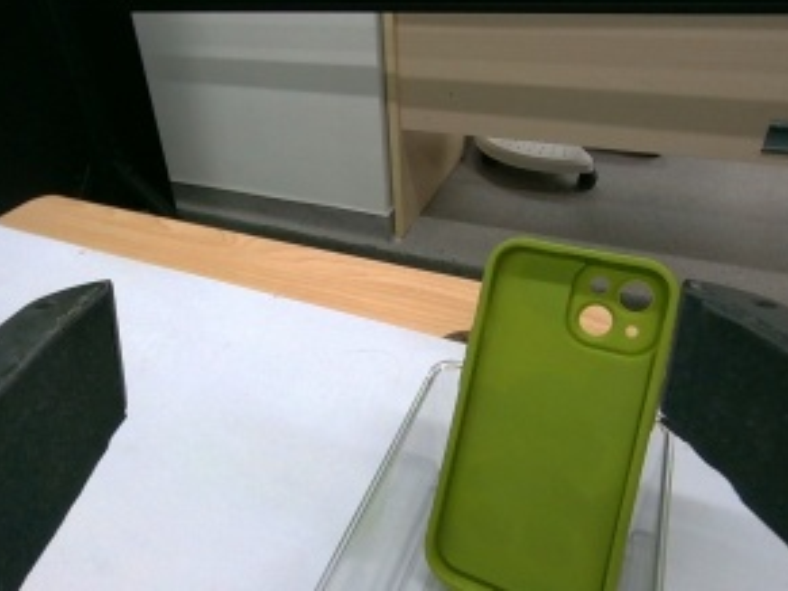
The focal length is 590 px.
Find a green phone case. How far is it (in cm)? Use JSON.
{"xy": [570, 340], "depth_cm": 24.8}
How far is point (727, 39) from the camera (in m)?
1.083
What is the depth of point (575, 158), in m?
1.745
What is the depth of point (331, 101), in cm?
152.0
